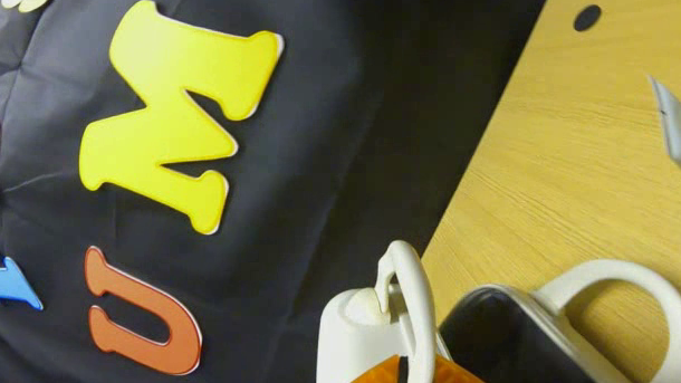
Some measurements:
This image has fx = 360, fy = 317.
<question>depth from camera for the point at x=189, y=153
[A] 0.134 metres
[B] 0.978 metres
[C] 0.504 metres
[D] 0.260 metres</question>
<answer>[C] 0.504 metres</answer>
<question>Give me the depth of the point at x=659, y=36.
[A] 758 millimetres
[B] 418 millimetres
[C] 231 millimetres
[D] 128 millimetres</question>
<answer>[C] 231 millimetres</answer>
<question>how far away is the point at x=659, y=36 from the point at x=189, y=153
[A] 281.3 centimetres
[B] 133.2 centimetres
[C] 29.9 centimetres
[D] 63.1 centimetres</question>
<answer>[D] 63.1 centimetres</answer>
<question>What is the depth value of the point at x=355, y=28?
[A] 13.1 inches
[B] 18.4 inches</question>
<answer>[B] 18.4 inches</answer>
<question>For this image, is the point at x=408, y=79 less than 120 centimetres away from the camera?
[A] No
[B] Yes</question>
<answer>[B] Yes</answer>
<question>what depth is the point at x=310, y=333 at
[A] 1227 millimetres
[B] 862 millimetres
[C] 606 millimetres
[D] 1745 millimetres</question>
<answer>[C] 606 millimetres</answer>
